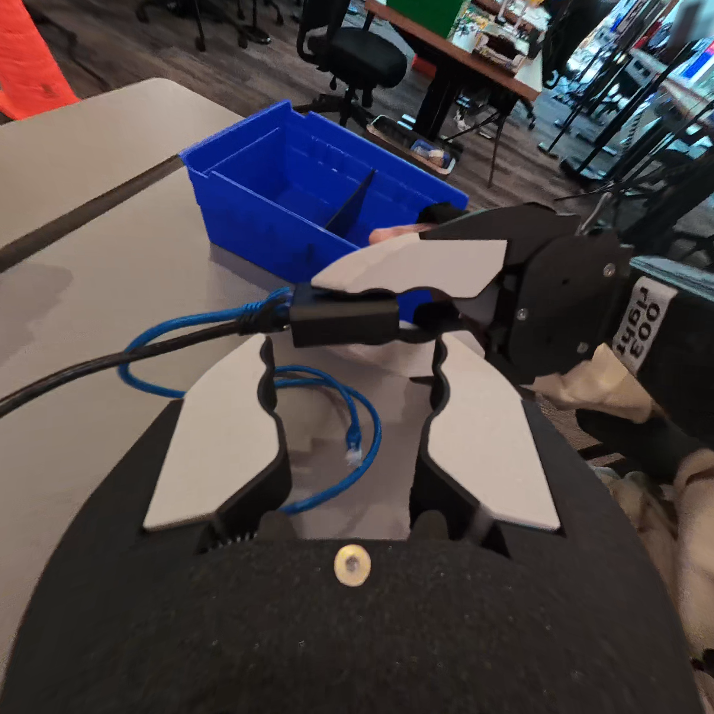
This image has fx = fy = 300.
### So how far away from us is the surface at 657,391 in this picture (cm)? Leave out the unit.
11.4

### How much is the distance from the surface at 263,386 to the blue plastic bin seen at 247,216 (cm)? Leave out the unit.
27.8

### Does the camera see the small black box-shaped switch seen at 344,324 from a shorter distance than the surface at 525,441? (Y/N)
N

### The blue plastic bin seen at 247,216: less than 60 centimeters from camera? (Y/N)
Y

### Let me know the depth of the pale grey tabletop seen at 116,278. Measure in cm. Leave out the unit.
31.3

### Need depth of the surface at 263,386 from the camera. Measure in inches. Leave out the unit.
3.8

